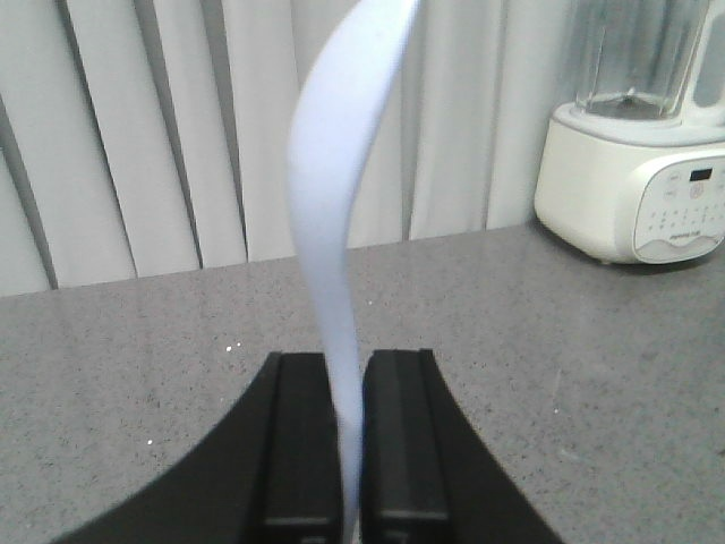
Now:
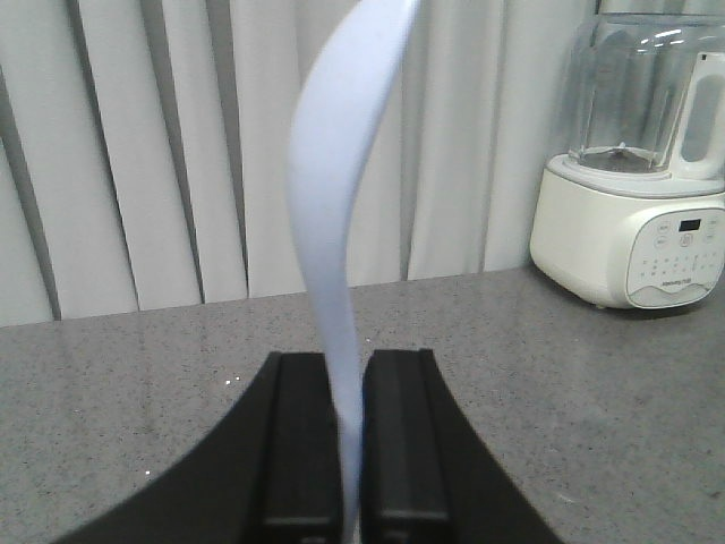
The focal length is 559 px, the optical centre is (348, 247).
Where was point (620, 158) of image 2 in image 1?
[629, 105]
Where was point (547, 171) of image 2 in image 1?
[553, 121]
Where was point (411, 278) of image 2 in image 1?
[413, 237]
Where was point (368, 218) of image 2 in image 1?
[367, 176]
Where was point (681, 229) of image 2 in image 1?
[691, 179]
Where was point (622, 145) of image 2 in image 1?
[631, 91]
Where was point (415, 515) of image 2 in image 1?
on the gripper
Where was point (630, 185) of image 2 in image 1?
[640, 135]
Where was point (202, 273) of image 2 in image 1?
[198, 238]
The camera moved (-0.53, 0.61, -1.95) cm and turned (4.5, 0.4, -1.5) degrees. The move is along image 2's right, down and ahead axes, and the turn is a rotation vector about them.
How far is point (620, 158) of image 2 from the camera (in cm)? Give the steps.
In image 1: (629, 105)
Lens distortion: small
Corrected for the turn = (629, 105) rotated by (-4.5, -0.4, 1.5) degrees = (623, 158)
Shift in x = 623 - 620 = 3 px, too small to triangulate
Depth: about 75.3 cm
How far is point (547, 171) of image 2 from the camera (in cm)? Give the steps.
In image 1: (553, 121)
Lens distortion: small
Corrected for the turn = (553, 121) rotated by (-4.5, -0.4, 1.5) degrees = (548, 172)
Shift in x = 548 - 547 = 1 px, too small to triangulate
Depth: about 78.3 cm
